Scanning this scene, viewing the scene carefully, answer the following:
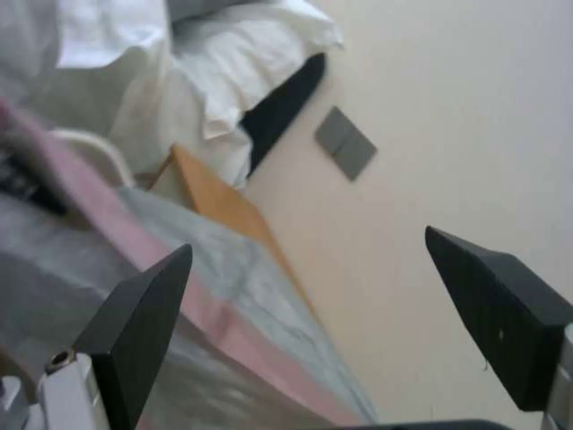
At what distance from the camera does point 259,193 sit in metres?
0.902

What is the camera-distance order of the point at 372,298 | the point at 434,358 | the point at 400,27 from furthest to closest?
1. the point at 400,27
2. the point at 372,298
3. the point at 434,358

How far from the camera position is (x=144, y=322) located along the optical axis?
3.48 inches

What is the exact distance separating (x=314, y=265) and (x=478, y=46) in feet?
1.823

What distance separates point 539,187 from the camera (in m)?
0.562

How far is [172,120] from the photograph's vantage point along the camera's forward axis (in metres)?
0.665

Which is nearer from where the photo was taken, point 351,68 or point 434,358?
point 434,358

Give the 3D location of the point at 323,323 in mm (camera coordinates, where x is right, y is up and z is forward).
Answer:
(91, -197, 712)

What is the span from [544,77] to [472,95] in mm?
127

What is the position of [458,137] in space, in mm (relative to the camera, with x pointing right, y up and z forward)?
(391, 136, 657)

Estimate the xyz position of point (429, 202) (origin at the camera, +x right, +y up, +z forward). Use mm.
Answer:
(324, 25, 656)

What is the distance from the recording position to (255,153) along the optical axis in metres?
0.905

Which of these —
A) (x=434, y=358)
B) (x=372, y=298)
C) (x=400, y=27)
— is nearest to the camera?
(x=434, y=358)

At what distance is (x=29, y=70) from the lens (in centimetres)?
43.9

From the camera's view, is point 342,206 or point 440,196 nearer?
point 440,196

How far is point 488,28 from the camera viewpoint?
0.675m

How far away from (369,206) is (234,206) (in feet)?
1.090

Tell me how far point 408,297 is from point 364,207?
0.628ft

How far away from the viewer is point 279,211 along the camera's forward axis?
2.783 ft

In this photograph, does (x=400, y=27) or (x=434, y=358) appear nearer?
(x=434, y=358)

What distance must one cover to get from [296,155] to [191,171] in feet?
1.203

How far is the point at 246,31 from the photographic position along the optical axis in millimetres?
756

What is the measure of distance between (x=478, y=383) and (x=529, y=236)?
0.233 meters
